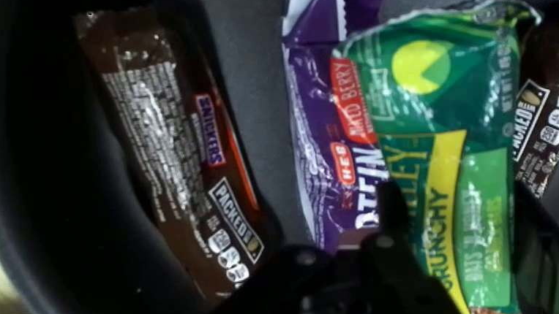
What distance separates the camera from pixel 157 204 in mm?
208

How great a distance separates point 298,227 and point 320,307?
0.128 m

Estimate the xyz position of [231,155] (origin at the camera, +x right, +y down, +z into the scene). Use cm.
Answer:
(-1.8, -0.1, 21.7)

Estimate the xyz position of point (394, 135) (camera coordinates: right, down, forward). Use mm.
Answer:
(30, -6, 138)

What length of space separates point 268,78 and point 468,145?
0.097 m

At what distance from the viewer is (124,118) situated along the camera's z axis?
195 mm

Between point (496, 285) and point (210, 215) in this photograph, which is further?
point (210, 215)

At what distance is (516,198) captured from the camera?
0.473 ft

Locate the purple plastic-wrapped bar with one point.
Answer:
(320, 128)

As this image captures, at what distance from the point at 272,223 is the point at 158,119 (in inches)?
2.87

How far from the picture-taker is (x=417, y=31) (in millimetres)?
129

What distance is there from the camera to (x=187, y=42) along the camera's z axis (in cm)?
19.5

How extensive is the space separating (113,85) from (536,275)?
0.144 m

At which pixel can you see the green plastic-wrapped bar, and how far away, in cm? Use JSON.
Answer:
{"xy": [448, 142], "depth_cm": 13.4}

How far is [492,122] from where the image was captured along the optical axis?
0.131 metres

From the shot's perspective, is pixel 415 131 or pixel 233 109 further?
pixel 233 109

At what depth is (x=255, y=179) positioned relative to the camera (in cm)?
23.1

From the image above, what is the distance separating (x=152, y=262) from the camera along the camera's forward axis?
22.7cm
